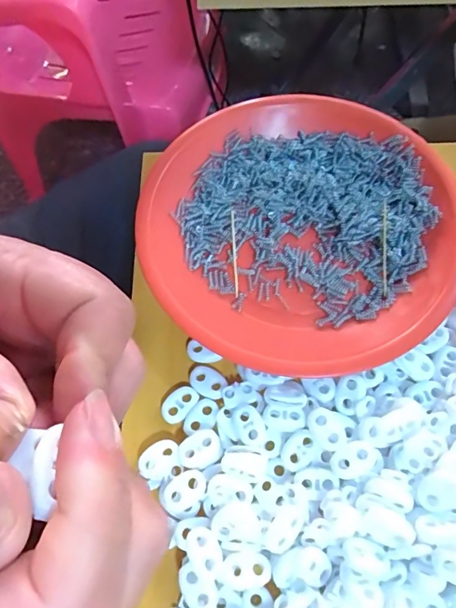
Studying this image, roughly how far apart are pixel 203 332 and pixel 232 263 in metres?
0.059

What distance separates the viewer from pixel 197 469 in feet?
0.731

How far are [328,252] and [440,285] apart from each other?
67mm

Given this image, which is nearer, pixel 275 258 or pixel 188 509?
pixel 188 509

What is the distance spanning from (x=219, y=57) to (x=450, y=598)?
29.97 inches

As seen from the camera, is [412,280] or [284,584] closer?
[284,584]

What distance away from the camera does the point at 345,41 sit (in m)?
1.082

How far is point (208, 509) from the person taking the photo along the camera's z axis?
220 millimetres

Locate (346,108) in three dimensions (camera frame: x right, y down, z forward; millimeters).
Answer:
(80, -133, 300)

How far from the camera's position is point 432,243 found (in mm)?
266

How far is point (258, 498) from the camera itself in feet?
0.717

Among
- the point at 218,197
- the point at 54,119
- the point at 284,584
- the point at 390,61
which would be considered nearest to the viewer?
the point at 284,584

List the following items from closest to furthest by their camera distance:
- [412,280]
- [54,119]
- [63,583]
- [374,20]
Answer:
[63,583] → [412,280] → [54,119] → [374,20]

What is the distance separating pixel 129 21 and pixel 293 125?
2.094 feet

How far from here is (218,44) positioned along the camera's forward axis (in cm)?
71.0

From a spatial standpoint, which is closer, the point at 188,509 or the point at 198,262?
the point at 188,509

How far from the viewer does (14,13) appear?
49.4 centimetres

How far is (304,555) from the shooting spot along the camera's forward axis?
203 mm

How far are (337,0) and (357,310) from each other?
1.007 feet

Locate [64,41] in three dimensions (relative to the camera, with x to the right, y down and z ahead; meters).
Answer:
(-0.189, -0.304, 0.515)

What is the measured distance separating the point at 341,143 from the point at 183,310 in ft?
0.524

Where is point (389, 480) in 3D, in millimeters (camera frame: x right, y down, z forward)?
(76, 83, 208)

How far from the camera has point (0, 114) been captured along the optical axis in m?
0.738
